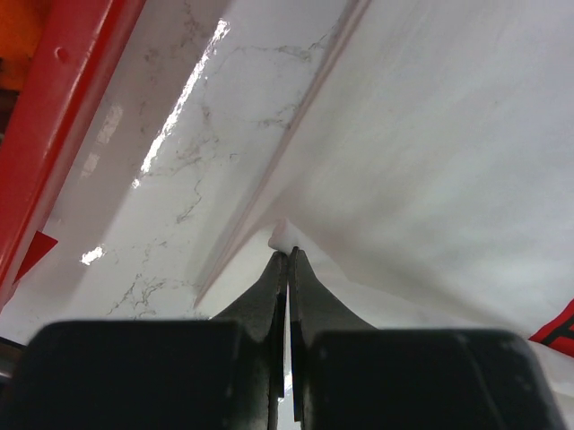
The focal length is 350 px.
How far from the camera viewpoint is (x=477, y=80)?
0.171 m

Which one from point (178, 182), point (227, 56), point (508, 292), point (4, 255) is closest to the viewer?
point (4, 255)

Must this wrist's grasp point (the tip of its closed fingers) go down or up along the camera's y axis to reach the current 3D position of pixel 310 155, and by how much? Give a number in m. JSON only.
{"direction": "up", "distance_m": 0.050}

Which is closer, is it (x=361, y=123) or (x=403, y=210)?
(x=361, y=123)

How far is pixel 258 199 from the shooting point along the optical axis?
0.629 ft

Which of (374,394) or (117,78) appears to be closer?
(374,394)

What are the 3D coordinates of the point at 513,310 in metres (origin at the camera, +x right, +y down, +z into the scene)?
(0.150, 0.064, 0.235)

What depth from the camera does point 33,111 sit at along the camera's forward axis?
3.63 inches

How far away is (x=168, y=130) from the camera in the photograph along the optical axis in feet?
0.570

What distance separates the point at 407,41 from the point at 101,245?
193 mm

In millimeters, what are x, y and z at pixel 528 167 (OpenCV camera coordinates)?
(130, -27, 192)

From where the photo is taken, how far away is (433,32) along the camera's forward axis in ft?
0.528

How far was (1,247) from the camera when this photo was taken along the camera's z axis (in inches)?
4.32

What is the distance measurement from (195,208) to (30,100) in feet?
0.348

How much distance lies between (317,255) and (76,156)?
0.456 feet

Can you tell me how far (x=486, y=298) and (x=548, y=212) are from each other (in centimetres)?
6.6

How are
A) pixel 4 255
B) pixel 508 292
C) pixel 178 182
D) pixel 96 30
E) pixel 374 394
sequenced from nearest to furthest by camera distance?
pixel 374 394, pixel 96 30, pixel 4 255, pixel 178 182, pixel 508 292

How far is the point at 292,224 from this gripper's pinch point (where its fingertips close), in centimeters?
4.7

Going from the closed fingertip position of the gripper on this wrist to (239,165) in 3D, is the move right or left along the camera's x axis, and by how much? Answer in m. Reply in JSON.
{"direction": "left", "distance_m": 0.026}

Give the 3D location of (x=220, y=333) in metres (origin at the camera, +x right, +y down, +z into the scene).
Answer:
(-0.007, 0.011, 0.034)

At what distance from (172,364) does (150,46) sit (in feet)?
0.537

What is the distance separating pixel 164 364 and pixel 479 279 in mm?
233

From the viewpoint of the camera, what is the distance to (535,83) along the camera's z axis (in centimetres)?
17.3

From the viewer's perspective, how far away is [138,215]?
19.3cm

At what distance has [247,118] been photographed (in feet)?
0.570

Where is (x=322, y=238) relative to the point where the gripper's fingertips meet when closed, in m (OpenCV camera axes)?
(0.019, -0.006, 0.054)

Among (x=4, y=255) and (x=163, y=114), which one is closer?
(x=4, y=255)
